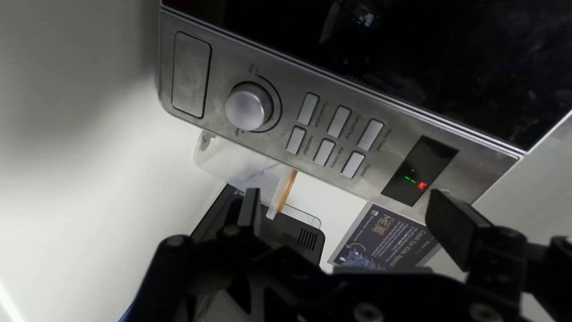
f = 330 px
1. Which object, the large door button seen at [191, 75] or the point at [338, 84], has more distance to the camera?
the large door button seen at [191, 75]
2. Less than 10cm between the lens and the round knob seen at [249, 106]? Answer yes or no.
no
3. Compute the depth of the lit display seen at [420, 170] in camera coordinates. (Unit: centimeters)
around 21.1cm
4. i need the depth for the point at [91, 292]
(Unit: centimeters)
around 31.0cm
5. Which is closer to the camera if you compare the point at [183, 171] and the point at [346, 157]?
the point at [346, 157]
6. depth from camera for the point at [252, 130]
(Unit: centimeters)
around 23.9cm
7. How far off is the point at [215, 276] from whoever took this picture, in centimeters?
around 11.1cm
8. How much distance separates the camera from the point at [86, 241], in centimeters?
around 26.7cm
